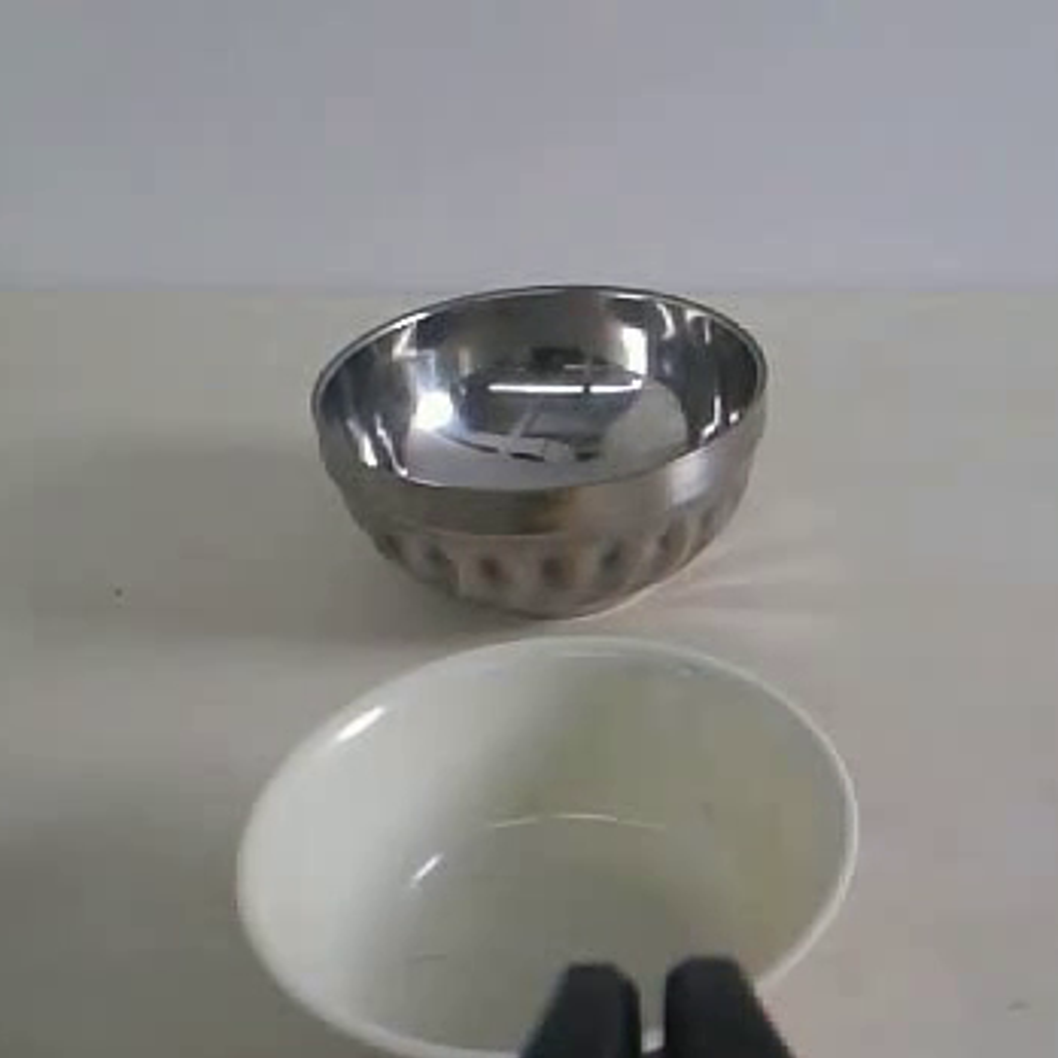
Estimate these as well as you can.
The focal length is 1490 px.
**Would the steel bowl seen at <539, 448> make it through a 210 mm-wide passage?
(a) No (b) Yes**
b

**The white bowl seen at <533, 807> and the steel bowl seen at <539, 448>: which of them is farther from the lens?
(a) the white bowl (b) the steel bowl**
b

